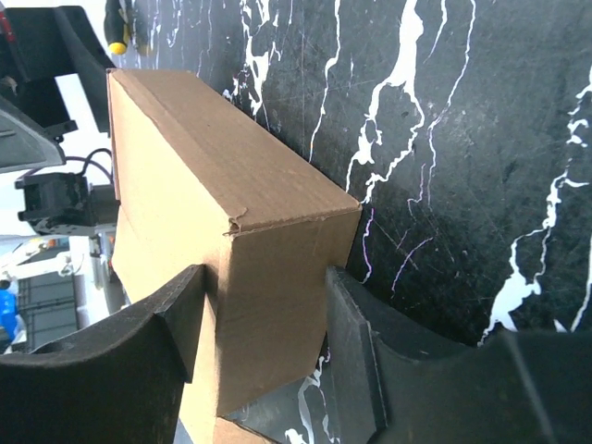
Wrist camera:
* **finger-to-cardboard located at column 231, row 207 gap:** 33 mm.
